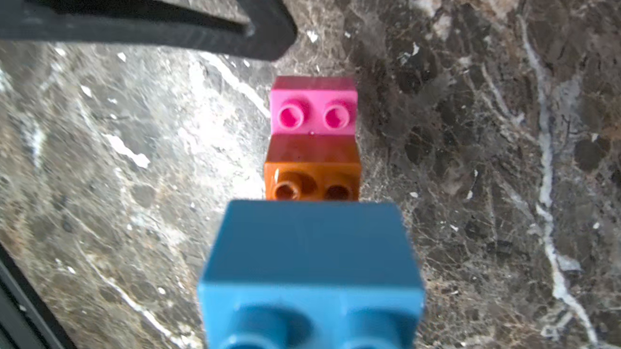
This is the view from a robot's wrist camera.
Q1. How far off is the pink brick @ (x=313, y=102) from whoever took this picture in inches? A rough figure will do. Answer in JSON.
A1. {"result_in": 5}

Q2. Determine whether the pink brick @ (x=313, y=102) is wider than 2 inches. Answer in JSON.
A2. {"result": false}

